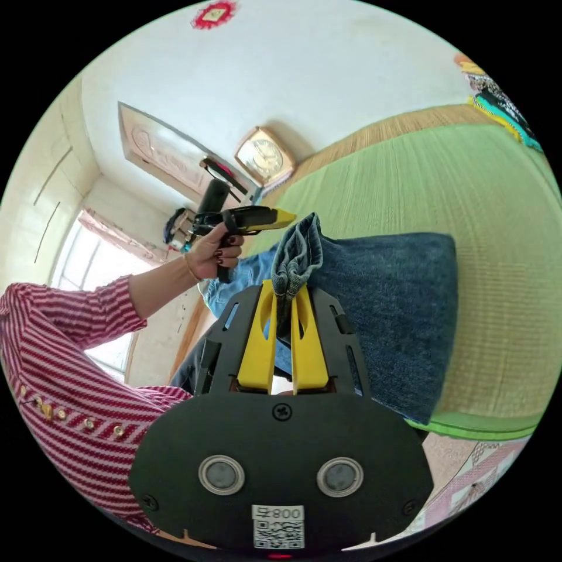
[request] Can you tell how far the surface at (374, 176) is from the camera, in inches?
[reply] 16.5 inches.
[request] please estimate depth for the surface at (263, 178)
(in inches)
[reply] 48.2 inches.
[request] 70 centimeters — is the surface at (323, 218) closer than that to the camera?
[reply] Yes.
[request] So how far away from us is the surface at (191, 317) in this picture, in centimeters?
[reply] 315.2 centimeters.
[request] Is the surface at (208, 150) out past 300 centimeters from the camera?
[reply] No.
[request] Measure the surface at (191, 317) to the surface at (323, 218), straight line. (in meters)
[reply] 3.461 meters.
